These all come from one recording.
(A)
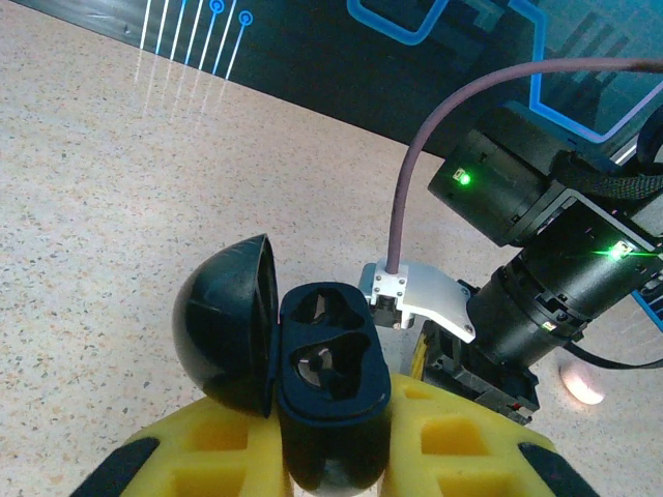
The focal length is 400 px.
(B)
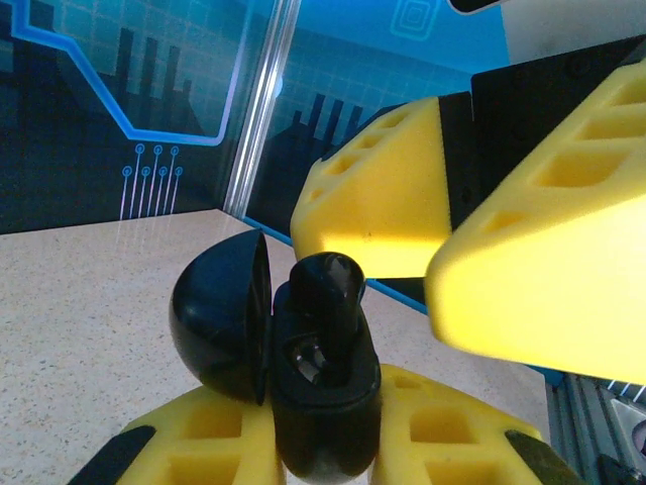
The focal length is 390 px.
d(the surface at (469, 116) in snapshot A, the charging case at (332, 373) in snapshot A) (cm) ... 70
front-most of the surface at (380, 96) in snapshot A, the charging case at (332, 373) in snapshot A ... charging case at (332, 373) in snapshot A
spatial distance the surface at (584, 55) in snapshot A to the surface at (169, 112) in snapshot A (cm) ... 64
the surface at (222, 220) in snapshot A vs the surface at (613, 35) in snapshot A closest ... surface at (222, 220) in snapshot A
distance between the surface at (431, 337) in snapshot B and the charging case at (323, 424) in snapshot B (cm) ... 59
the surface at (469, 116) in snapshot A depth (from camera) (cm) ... 69
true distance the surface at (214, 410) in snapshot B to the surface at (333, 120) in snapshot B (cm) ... 76
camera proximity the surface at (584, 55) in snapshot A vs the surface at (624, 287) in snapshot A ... surface at (624, 287) in snapshot A
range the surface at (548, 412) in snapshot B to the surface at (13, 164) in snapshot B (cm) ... 79
